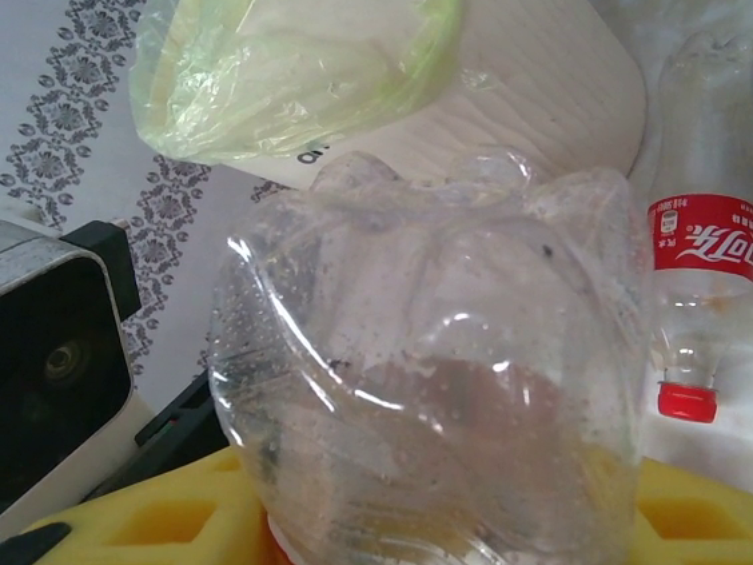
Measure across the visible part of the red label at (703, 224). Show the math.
Physical span ≈ 4.3 cm
Edges: (700, 267), (706, 195)
Apparent span = √((706 - 700)² + (267 - 195)²) = 72 px
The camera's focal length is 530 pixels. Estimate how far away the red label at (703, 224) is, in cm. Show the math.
Depth = focal length · physical span / apparent span = 530 · 4.3 / 72 = 31.7 cm
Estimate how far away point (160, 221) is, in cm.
67.0
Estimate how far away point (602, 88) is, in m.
0.365
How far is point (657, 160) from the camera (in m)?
0.392
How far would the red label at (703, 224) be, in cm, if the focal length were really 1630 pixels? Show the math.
Depth = focal length · physical span / apparent span = 1630 · 4.3 / 72 = 97.3 cm
